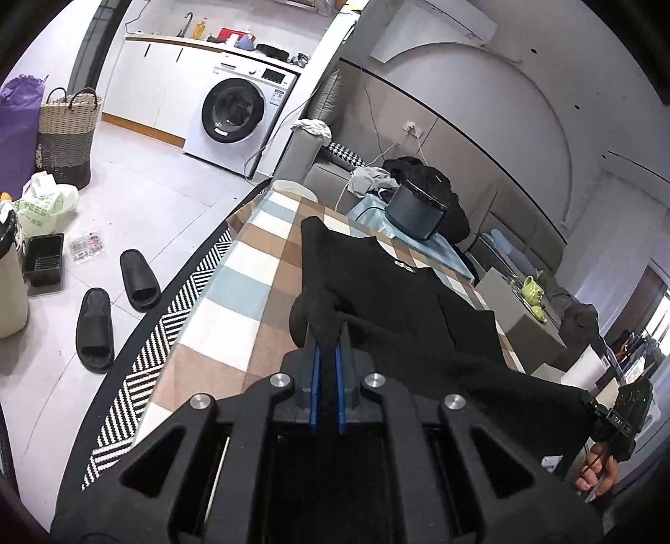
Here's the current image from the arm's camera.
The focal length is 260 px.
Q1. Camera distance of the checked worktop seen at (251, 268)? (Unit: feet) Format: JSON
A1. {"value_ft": 1.1}

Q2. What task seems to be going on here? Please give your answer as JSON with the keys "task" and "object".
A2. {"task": "spreading out or folding clothing on a table", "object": "black garment"}

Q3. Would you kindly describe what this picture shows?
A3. A gripper reaches towards a black garment on a checked tablecloth in a cluttered living space, with a sofa, a washing machine, a woven basket and a pair of black slippers around it.

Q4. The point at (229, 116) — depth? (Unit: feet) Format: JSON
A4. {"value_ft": 6.3}

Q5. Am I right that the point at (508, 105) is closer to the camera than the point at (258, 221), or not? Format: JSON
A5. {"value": false}

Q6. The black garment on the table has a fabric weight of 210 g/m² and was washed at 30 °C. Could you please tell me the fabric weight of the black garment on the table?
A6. The black garment has a fabric weight of 210 g/m².

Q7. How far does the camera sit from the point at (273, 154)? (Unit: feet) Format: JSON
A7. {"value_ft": 7.1}

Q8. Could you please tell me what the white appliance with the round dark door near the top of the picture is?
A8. A front-loading washing machine

